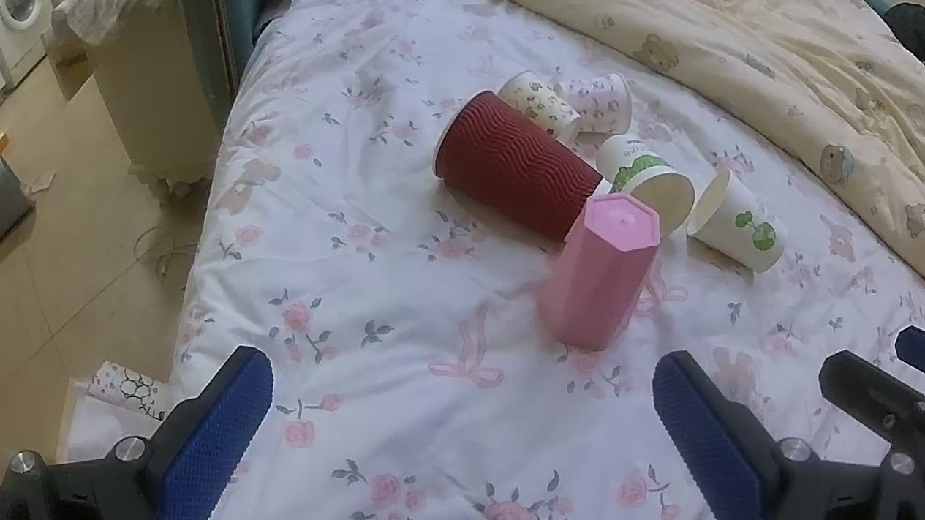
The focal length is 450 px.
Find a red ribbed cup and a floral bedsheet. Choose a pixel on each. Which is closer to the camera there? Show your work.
Red ribbed cup: at (493, 155), depth ≈ 33.6 cm
Floral bedsheet: at (452, 485), depth ≈ 22.4 cm
Compare the depths: 22.4 < 33.6
Closer: floral bedsheet
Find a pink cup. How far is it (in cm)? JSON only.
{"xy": [590, 294], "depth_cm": 27.0}
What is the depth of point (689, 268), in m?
0.348
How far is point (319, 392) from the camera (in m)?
0.257
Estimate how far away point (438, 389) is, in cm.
26.6
